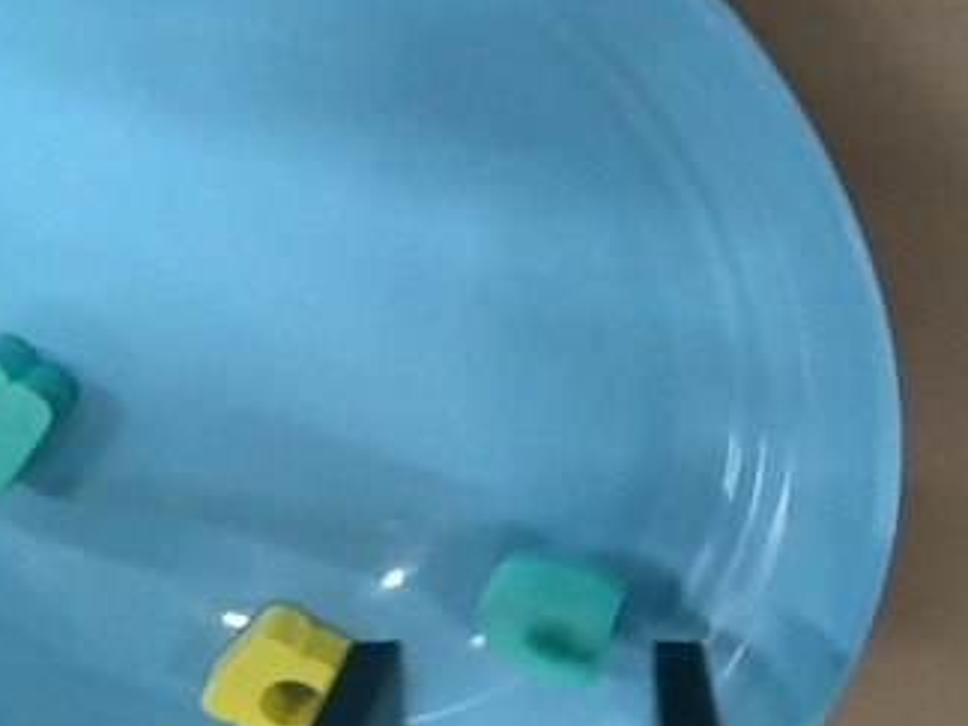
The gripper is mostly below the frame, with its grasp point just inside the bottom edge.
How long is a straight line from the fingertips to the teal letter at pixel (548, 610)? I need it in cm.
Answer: 2.0 cm.
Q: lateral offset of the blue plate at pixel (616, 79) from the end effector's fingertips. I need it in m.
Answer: Right by 0.013 m.
